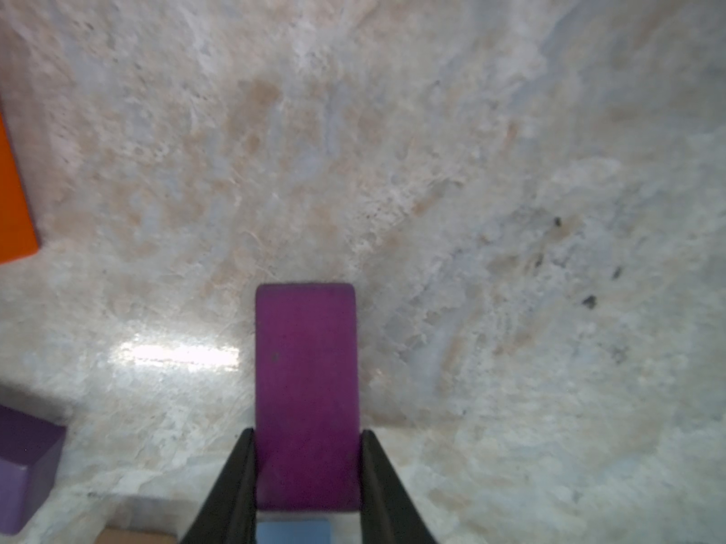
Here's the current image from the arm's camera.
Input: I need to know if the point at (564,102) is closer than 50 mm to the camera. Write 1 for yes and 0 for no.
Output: 0
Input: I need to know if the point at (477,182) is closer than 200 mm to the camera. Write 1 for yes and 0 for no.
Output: 1
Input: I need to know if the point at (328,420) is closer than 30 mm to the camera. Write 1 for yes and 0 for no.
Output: 0
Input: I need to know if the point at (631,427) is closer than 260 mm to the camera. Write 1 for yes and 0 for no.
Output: 1
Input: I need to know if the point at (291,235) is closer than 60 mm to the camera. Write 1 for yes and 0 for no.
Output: 0
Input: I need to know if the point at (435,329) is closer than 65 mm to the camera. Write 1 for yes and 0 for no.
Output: 0
